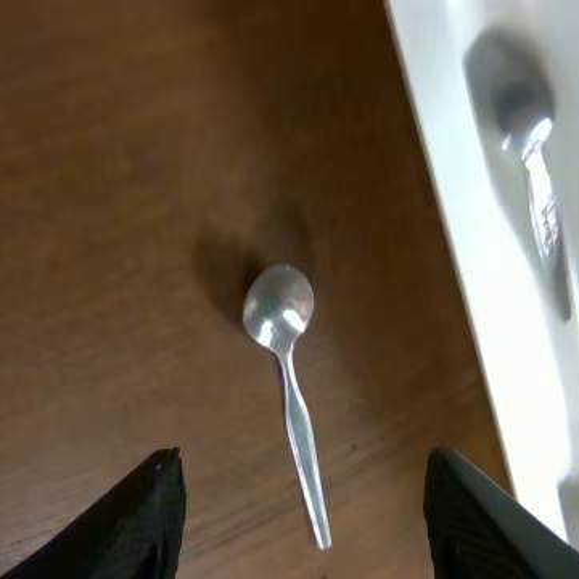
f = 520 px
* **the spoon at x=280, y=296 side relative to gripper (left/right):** left
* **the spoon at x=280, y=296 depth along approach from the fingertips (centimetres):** 10.3
